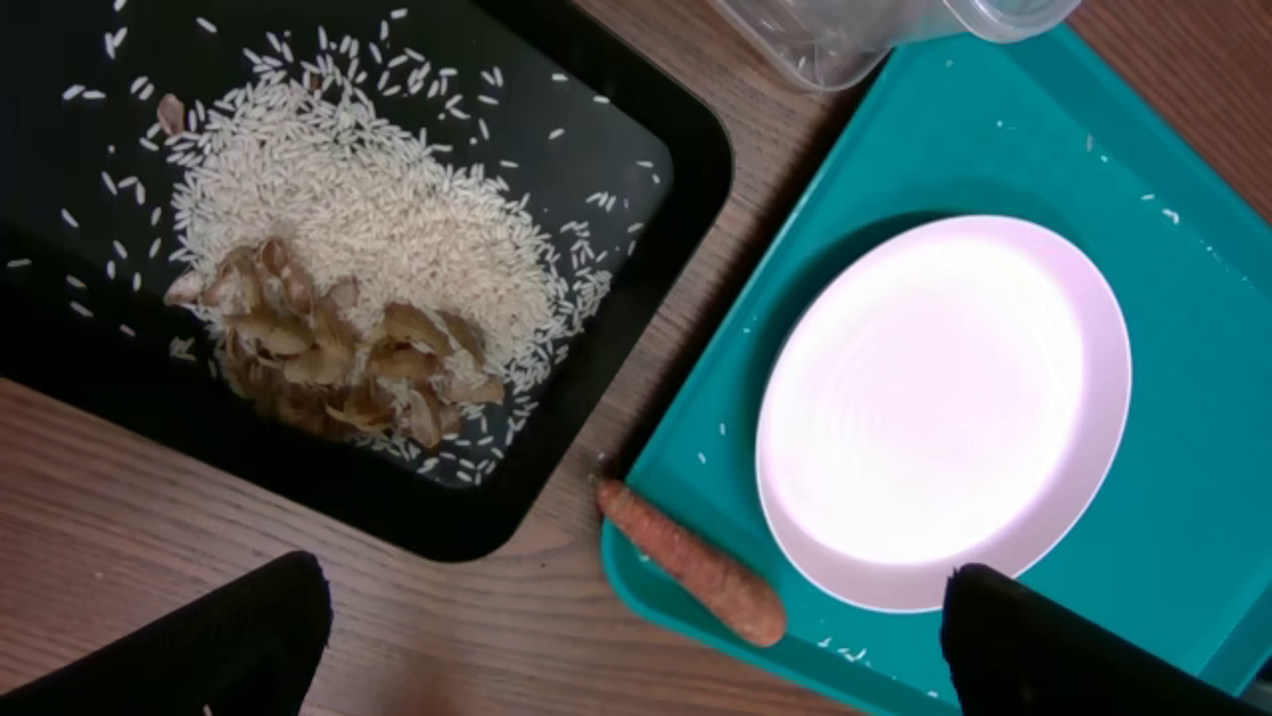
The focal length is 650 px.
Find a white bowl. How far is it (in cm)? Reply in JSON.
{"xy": [947, 396], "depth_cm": 29.9}
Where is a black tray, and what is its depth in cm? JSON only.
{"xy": [68, 355], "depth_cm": 22.1}
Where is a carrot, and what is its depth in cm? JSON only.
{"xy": [730, 589], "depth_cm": 27.6}
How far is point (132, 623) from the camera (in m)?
0.26
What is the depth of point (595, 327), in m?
0.26
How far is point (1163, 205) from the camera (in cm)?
30.4
